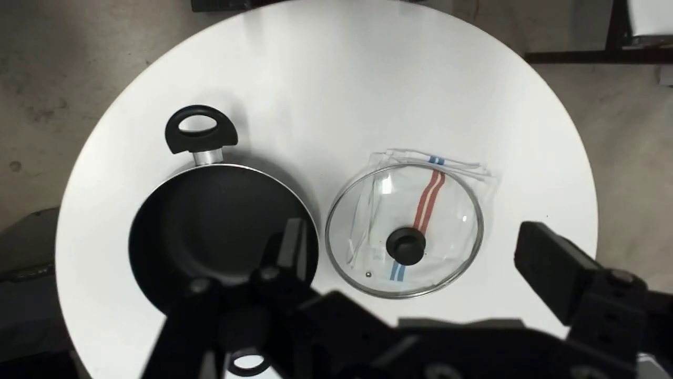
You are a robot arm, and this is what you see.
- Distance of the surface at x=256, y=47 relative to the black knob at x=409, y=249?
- 0.364 metres.
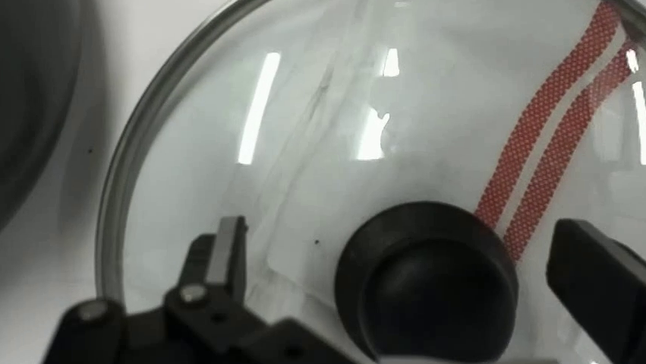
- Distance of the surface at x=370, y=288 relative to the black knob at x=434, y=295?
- 0.020 metres.
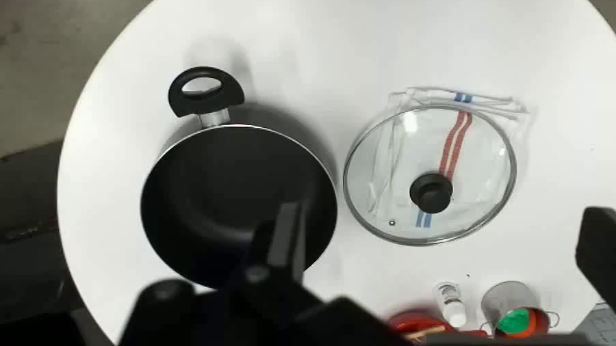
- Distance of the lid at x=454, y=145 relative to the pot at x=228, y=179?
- 0.326 metres.
